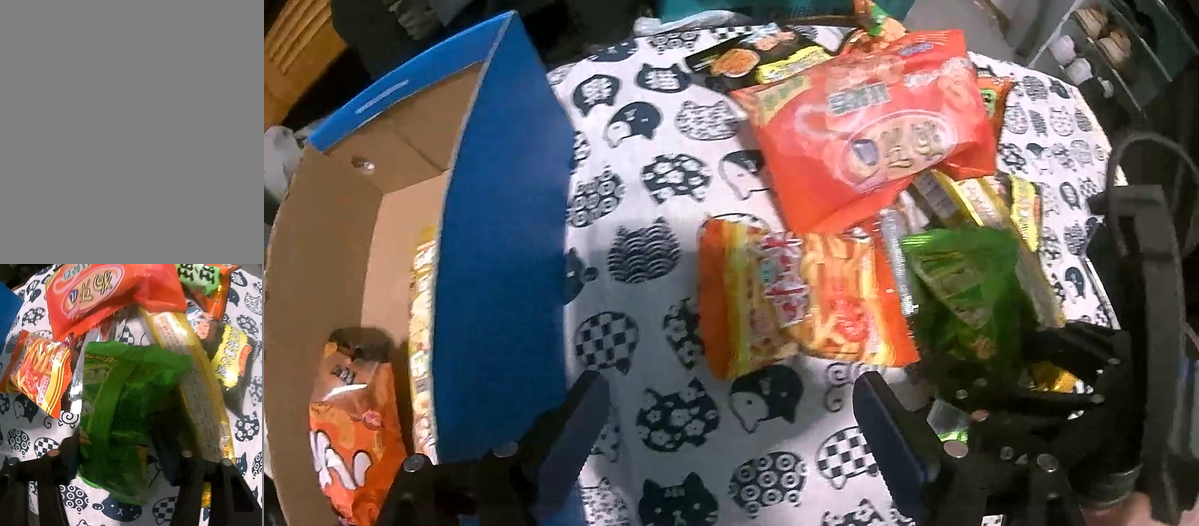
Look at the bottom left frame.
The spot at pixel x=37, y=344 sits 11 centimetres from the camera.
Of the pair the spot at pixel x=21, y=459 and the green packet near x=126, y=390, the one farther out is the spot at pixel x=21, y=459.
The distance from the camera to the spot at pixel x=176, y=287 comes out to 8 centimetres.
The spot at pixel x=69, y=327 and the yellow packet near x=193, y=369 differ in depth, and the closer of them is the yellow packet near x=193, y=369.
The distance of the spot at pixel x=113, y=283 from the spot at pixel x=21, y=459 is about 21 centimetres.
